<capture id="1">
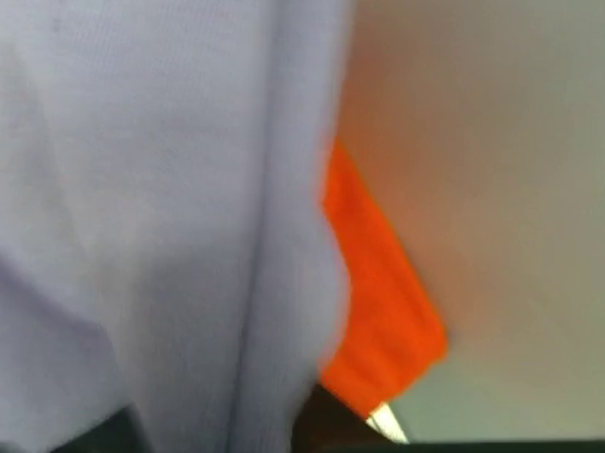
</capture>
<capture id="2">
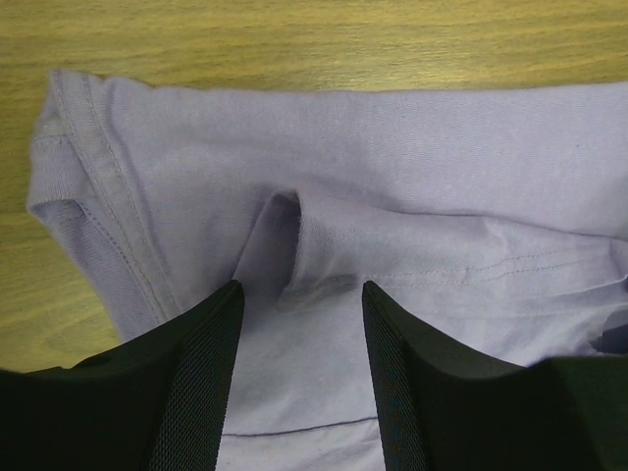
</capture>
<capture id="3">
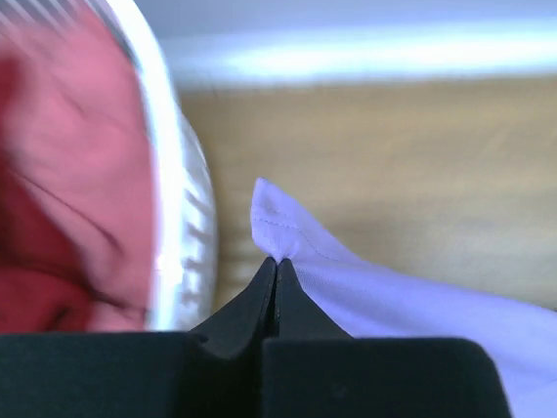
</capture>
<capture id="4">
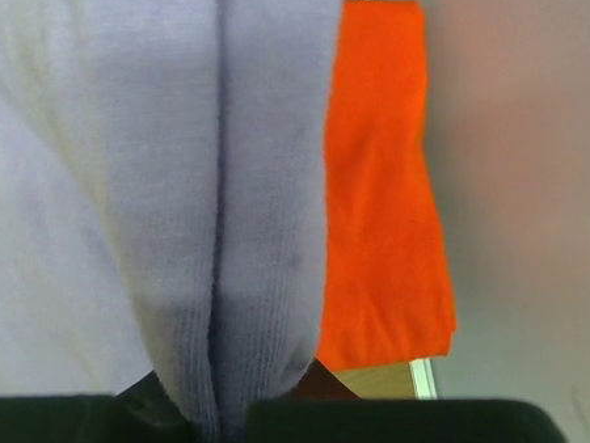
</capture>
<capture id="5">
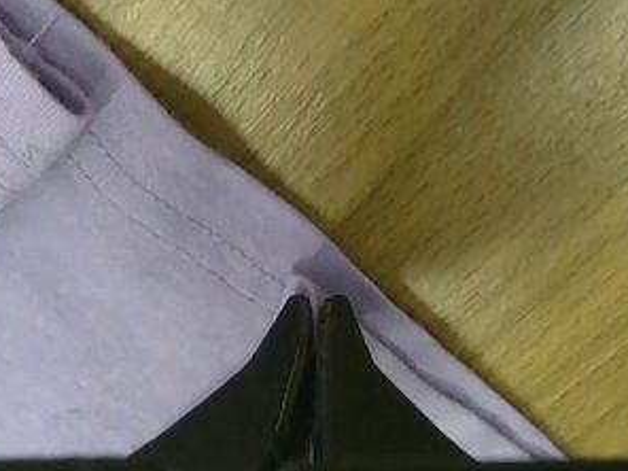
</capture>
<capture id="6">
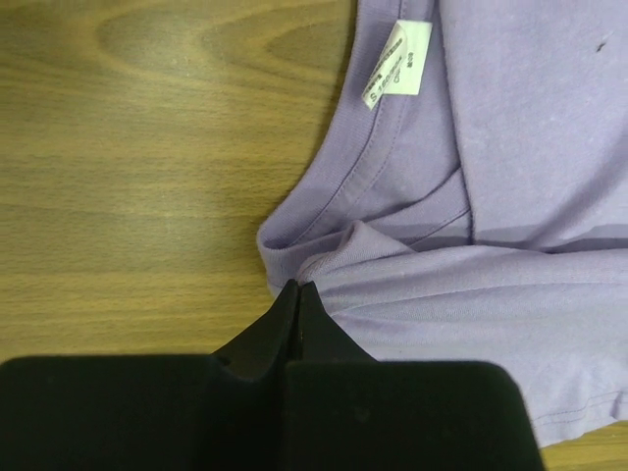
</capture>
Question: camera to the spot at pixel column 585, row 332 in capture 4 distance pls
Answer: Roughly 24.2 centimeters from the viewpoint.

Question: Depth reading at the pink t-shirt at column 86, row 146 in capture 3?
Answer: That's 26.6 centimeters.

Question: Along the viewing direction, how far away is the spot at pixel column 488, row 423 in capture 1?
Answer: 20.7 centimeters.

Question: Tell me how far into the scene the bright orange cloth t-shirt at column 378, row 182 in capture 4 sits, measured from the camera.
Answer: 28.9 centimeters, roughly.

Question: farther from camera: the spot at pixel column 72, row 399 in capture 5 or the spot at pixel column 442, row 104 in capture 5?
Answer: The spot at pixel column 72, row 399 in capture 5, I'd say.

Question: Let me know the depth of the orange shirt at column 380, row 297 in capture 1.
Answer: Close to 21.0 centimeters.

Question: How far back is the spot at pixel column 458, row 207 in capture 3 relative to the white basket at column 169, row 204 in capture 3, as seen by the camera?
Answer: 13.4 centimeters.

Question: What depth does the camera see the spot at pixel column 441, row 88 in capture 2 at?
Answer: 15.7 centimeters from the camera.

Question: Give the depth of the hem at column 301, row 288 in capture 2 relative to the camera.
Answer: About 14.9 centimeters.

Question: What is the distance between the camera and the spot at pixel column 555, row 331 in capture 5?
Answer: The depth is 15.4 centimeters.

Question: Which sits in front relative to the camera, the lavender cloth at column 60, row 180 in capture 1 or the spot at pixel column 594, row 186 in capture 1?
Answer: Pretty sure it's the spot at pixel column 594, row 186 in capture 1.

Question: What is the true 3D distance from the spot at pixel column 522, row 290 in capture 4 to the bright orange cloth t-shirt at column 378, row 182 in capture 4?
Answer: roughly 9.4 centimeters

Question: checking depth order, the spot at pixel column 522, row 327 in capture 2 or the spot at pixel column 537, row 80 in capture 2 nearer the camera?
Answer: The spot at pixel column 537, row 80 in capture 2 is in front.

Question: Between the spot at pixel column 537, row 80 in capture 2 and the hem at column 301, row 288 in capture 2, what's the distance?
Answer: Roughly 13.7 centimeters in a straight line.

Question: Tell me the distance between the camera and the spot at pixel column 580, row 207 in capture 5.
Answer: It's about 14.1 centimeters away.

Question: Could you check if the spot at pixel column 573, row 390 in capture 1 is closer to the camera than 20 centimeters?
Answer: yes

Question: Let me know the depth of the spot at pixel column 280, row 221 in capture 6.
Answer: Its depth is about 16.3 centimeters.

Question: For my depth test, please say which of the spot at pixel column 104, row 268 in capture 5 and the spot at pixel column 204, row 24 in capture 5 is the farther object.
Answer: My answer is the spot at pixel column 104, row 268 in capture 5.

